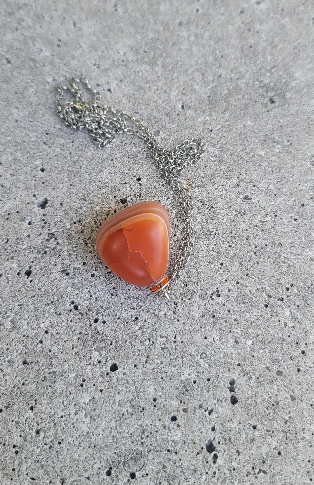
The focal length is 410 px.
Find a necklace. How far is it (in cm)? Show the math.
Location: (143, 219)
Edge pixels: (79, 76), (171, 299)
Apparent size = sqrt((171 - 79)^2 + (299 - 76)^2) = 241 px
Actual size ≈ 9.0 cm
Distance from the camera = focal length * actual size / apparent size = 410 * 9.0 / 241 = 15.3 cm
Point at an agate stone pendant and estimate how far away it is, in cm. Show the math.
Location: (138, 244)
Edge pixels: (129, 206), (152, 292)
Apparent size = sqrt((152 - 129)^2 + (292 - 206)^2) = 89 px
Actual size ≈ 3.2 cm
Distance from the camera = focal length * actual size / apparent size = 410 * 3.2 / 89 = 14.7 cm
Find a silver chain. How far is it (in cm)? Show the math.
Location: (162, 157)
Edge pixels: (71, 80), (193, 239)
Apparent size = sqrt((193 - 71)^2 + (239 - 80)^2) = 200 px
Actual size ≈ 8.7 cm
Distance from the camera = focal length * actual size / apparent size = 410 * 8.7 / 200 = 17.8 cm
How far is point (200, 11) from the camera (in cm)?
20.4
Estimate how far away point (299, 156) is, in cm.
18.2
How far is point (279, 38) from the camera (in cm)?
20.1
